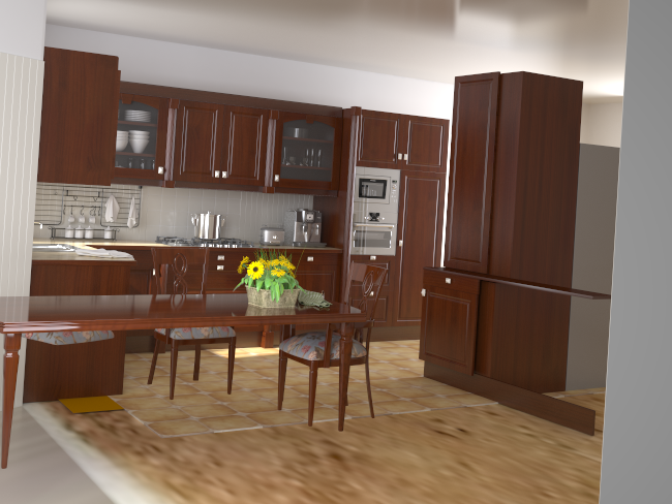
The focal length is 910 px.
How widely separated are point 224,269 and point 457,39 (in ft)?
8.41

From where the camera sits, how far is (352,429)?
5.18 metres

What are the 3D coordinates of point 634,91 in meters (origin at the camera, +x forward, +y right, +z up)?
(1.50, 0.50, 0.27)

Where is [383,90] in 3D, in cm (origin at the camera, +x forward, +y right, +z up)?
(859, 45, 153)

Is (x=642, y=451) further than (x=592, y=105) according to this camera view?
No

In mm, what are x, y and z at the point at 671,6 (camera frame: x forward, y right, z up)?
(1527, 583, 426)

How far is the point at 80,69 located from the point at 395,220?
11.3 ft

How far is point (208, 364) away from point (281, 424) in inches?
67.8

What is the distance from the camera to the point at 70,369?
5.55 meters

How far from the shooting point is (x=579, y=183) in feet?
20.7

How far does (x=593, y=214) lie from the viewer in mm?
6407

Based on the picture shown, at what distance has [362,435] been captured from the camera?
5057 millimetres

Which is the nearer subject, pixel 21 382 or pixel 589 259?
pixel 21 382

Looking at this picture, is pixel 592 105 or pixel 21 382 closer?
pixel 21 382

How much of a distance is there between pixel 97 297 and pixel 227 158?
3.23 meters

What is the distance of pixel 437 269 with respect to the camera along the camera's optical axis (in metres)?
6.48

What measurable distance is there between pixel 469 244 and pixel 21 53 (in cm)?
315

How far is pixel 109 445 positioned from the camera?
15.3 ft

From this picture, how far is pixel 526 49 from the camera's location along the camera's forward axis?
6.58 meters

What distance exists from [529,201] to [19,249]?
319 cm

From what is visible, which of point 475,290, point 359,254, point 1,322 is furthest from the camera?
point 359,254

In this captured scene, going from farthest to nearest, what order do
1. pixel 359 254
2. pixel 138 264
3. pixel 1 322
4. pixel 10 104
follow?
pixel 359 254, pixel 138 264, pixel 10 104, pixel 1 322

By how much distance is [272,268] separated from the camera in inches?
172
